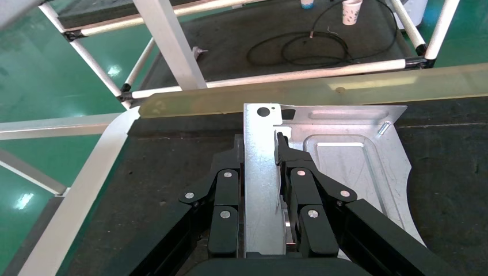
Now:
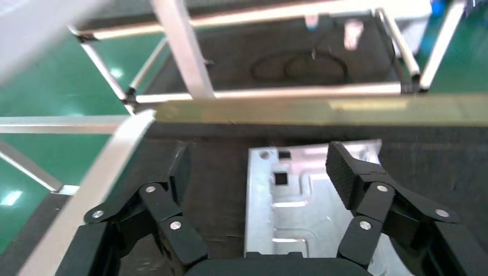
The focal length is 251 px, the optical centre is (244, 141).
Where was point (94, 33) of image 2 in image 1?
[82, 30]
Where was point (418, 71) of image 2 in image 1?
[423, 43]
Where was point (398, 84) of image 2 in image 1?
[402, 59]
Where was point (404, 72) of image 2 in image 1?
[409, 46]
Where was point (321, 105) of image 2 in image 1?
[320, 86]
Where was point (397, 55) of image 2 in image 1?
[400, 28]
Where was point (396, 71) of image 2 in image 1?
[400, 45]
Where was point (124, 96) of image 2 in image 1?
[119, 93]
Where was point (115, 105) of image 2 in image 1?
[114, 103]
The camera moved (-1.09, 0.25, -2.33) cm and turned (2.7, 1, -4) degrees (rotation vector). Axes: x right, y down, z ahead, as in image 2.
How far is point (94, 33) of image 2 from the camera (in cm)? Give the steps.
Same point in image 1: (82, 30)
Lens distortion: small
Corrected for the turn = (82, 30) rotated by (-2.7, -1, 4) degrees = (87, 32)
Shift in x = 87 − 94 = -7 px, too small to triangulate
Depth by eye ≈ 78.9 cm
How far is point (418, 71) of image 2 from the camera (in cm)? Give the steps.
Same point in image 1: (423, 43)
Lens distortion: small
Corrected for the turn = (423, 43) rotated by (-2.7, -1, 4) degrees = (420, 70)
Shift in x = 420 − 418 = 2 px, too small to triangulate
Depth by eye ≈ 77.6 cm
